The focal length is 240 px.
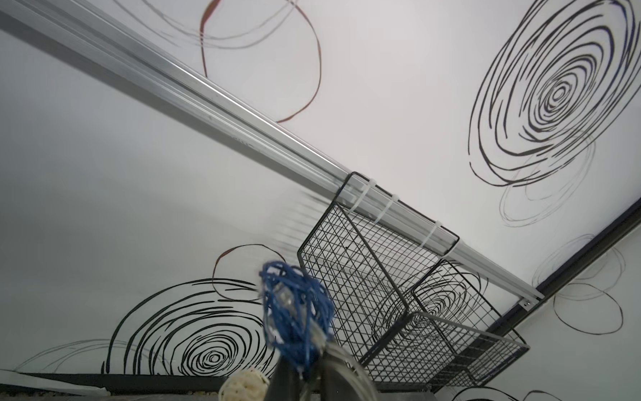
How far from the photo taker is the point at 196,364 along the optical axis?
1.385ft

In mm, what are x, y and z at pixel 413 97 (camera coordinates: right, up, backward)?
(115, 120, -307)

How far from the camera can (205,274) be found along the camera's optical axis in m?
0.353

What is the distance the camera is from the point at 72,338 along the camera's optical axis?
12.49 inches

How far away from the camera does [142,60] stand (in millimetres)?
184

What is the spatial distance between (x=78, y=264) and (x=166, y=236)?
10.4 centimetres

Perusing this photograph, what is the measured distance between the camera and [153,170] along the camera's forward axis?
26.0 centimetres

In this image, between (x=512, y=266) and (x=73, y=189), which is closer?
(x=73, y=189)

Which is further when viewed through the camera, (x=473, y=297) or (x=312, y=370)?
(x=473, y=297)

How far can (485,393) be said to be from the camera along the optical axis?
0.748 metres

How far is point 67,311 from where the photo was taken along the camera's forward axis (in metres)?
0.301

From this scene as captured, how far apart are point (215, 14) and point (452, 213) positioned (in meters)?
0.440

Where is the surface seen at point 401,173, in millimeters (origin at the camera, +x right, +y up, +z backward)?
(118, 37, -363)

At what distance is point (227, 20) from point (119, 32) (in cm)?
8.5

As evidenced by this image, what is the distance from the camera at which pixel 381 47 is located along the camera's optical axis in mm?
266

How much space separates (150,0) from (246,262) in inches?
11.78

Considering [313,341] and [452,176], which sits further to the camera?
[452,176]

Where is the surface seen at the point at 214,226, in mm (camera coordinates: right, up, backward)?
(-145, -33, -320)

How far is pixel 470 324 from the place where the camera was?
72.3cm

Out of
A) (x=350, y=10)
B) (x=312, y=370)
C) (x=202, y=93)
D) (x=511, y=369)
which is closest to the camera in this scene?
(x=312, y=370)

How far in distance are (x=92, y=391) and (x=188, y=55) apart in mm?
442

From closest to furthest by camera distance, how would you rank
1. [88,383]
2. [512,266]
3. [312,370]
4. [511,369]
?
[312,370]
[88,383]
[512,266]
[511,369]

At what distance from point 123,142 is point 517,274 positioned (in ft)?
2.792
